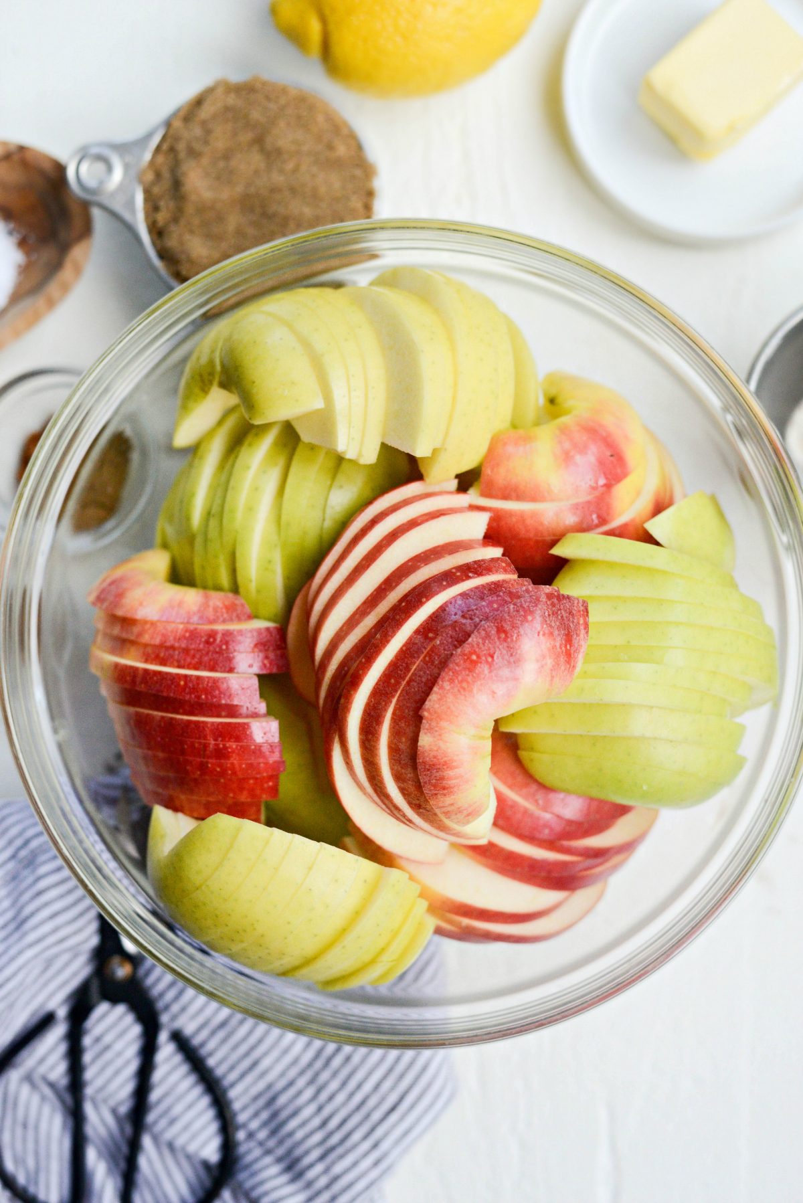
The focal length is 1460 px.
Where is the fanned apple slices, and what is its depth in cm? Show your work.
Pixel: (427, 666)
Edge pixels: (413, 857), (442, 485)
Apparent size = √((442 - 413)² + (857 - 485)²) = 373 px
Real size ≈ 10.7 cm
Depth = focal length × real size / apparent size = 1460 × 10.7 / 373 = 41.9 cm
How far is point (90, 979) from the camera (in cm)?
55.7
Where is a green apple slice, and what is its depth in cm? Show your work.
Pixel: (628, 723)
Edge pixels: (504, 718), (743, 730)
Apparent size = √((743 - 504)² + (730 - 718)²) = 239 px
Real size ≈ 7.2 cm
Depth = focal length × real size / apparent size = 1460 × 7.2 / 239 = 44.0 cm
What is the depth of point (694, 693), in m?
0.438
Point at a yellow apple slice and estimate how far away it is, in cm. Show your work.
Pixel: (467, 371)
Edge pixels: (438, 272), (474, 467)
Apparent size = √((474 - 438)² + (467 - 272)²) = 198 px
Real size ≈ 6.0 cm
Depth = focal length × real size / apparent size = 1460 × 6.0 / 198 = 44.2 cm
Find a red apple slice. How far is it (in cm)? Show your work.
Pixel: (495, 693)
Edge pixels: (427, 797), (560, 595)
Apparent size = √((560 - 427)² + (797 - 595)²) = 242 px
Real size ≈ 6.8 cm
Depth = focal length × real size / apparent size = 1460 × 6.8 / 242 = 41.0 cm
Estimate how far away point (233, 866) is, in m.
0.413
